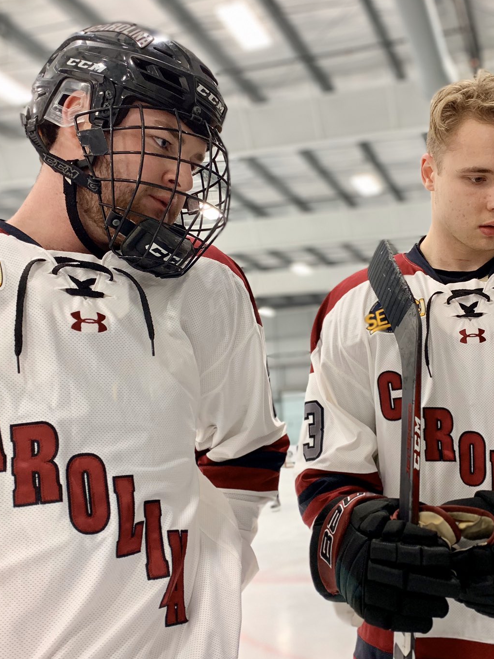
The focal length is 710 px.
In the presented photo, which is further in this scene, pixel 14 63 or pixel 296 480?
pixel 14 63

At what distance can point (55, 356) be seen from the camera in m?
1.02

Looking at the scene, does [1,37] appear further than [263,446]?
Yes

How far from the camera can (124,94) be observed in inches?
44.8

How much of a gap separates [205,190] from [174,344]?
28cm

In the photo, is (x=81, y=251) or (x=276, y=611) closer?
(x=81, y=251)

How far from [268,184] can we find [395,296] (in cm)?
923

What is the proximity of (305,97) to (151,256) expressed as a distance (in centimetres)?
634

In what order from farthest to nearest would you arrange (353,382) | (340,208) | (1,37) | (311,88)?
(340,208), (311,88), (1,37), (353,382)

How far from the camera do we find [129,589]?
1.01m

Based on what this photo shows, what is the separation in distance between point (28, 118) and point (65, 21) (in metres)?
5.36

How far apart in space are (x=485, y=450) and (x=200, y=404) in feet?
1.72

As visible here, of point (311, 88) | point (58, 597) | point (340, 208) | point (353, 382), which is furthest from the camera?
point (340, 208)

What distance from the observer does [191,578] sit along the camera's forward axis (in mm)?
1105

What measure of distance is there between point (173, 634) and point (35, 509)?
282 mm

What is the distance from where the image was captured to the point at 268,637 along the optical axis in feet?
11.6

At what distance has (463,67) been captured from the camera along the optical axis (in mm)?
7100

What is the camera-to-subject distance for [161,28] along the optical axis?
599 cm

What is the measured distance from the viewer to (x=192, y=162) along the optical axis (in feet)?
3.93

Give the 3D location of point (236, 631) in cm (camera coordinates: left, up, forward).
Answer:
(2, -47, 111)

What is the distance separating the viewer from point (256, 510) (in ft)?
4.43

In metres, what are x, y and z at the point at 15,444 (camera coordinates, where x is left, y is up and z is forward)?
(0.31, -0.15, 0.97)

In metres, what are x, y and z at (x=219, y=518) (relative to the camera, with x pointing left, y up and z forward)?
(0.05, -0.33, 1.25)
